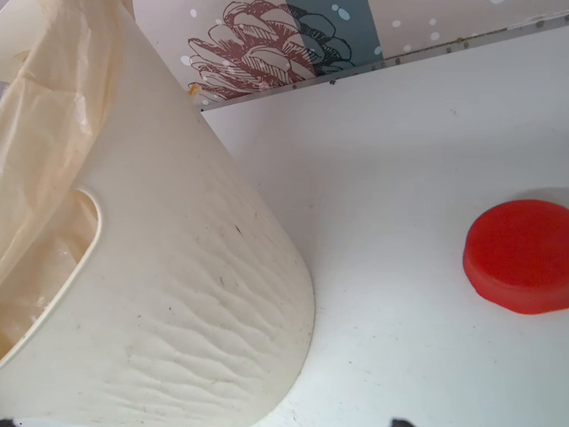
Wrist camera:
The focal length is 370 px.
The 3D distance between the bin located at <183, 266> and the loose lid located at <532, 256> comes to 23.0 centimetres.
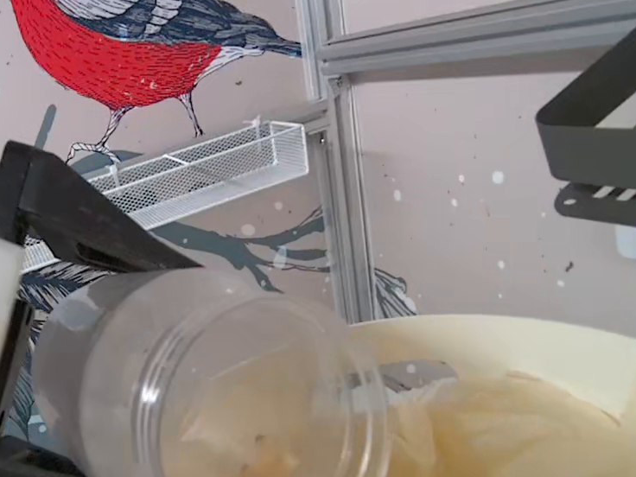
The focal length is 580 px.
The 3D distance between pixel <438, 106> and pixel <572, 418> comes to 43.0 centimetres.
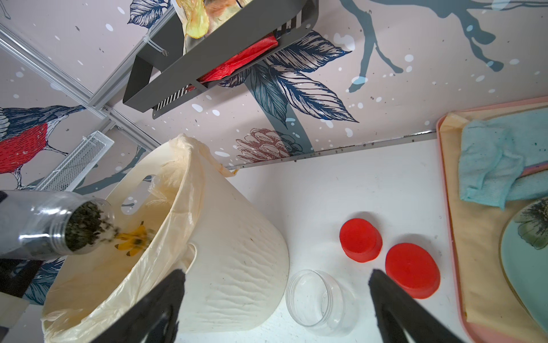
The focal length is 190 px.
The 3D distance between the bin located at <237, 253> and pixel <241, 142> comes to 44.2 centimetres.
